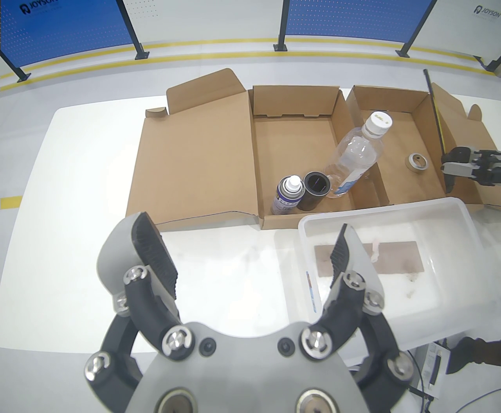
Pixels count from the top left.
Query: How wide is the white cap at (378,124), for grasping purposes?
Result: That'd be about 3.5 cm.
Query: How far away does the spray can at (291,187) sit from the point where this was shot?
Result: Roughly 28.9 cm from the viewpoint.
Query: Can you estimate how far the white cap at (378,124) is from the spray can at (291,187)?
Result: Roughly 13.8 cm.
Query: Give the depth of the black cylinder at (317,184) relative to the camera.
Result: Estimated at 34.0 cm.
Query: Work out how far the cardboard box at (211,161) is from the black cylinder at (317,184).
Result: Close to 21.0 cm.
